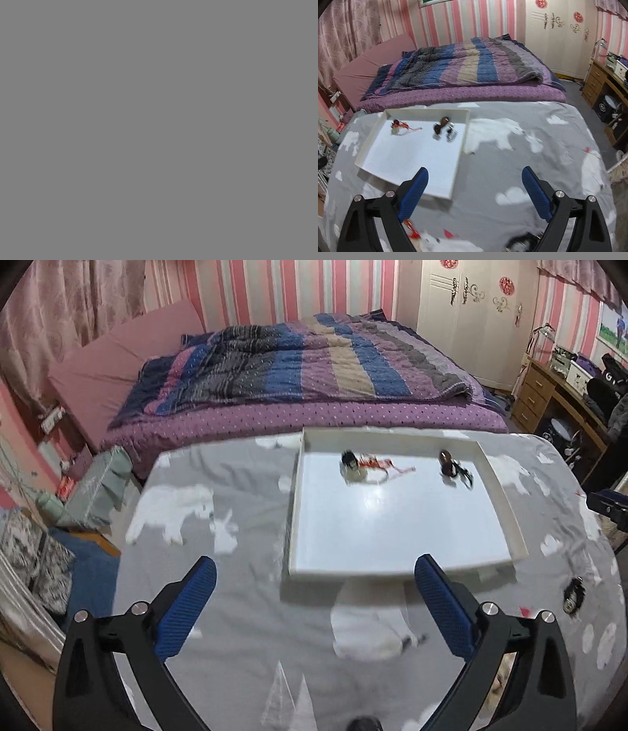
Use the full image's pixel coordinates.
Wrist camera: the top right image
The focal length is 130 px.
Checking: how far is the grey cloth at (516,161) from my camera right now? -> Roughly 0.280m
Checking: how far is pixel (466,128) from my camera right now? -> Roughly 0.330m
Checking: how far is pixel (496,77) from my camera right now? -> Roughly 0.951m
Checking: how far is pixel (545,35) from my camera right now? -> Roughly 1.500m
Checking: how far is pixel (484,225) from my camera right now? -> Roughly 0.195m
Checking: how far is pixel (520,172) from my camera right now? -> Roughly 0.263m
